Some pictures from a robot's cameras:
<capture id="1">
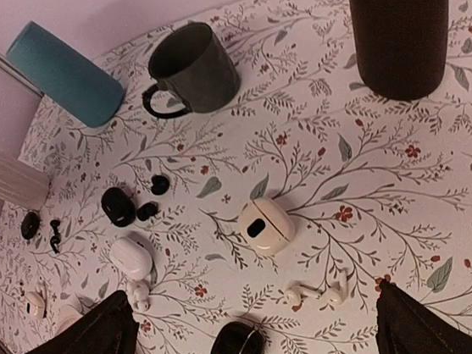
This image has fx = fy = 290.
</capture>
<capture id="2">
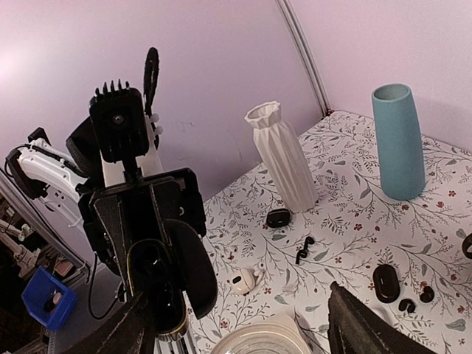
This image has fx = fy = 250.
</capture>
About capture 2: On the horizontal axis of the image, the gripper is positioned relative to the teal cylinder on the left.
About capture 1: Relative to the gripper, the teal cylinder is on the left.
